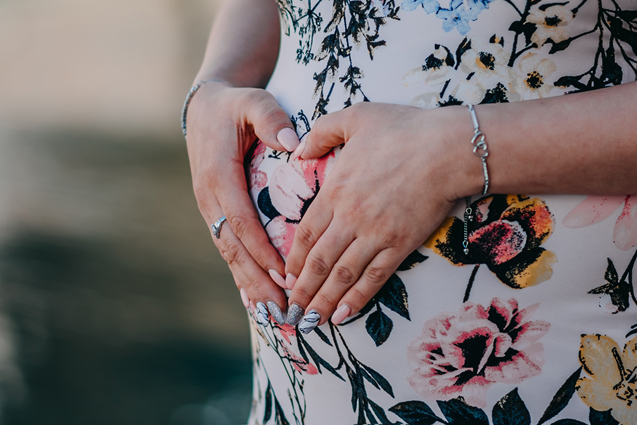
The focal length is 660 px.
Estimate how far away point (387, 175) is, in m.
0.414
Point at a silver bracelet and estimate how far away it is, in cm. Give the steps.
Location: (483, 156)
Opposite edges: (468, 254), (473, 105)
Apparent size = sqrt((473 - 468)^2 + (254 - 105)^2) = 149 px
True size ≈ 9.0 cm
Distance = focal length * true size / apparent size = 660 * 9.0 / 149 = 39.9 cm
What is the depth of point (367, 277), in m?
0.437
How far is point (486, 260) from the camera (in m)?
0.423
